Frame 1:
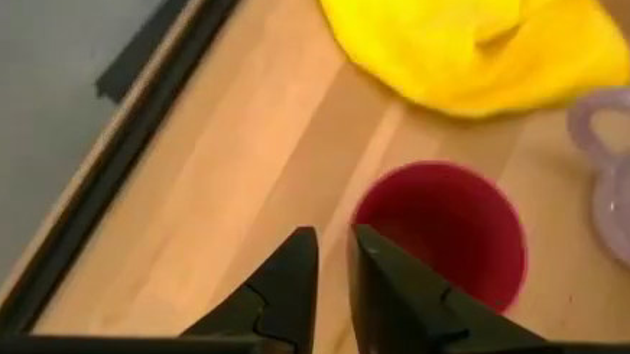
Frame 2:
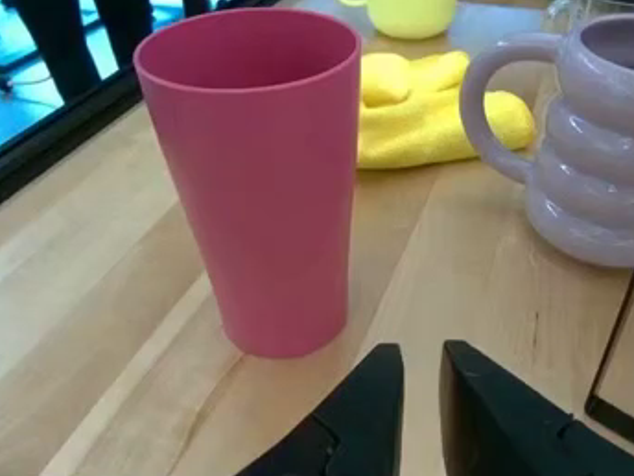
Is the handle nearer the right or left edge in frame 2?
right
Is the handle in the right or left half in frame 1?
right
